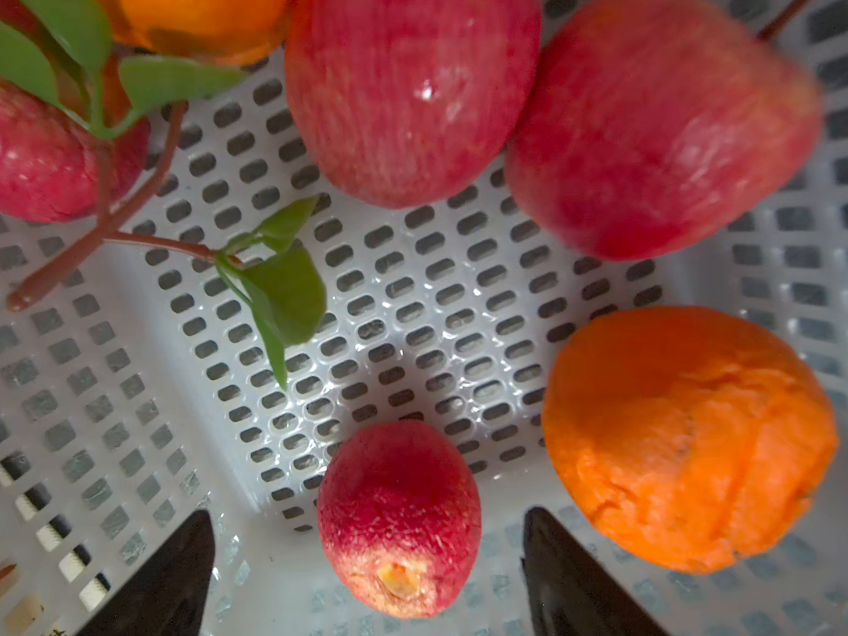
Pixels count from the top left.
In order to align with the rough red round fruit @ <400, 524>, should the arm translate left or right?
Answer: My answer: right.
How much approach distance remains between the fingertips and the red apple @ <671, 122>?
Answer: 0.019 meters more.
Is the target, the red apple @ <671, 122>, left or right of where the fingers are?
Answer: I'm going with right.
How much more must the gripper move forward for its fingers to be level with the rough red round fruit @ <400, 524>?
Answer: 0.016 meters more.
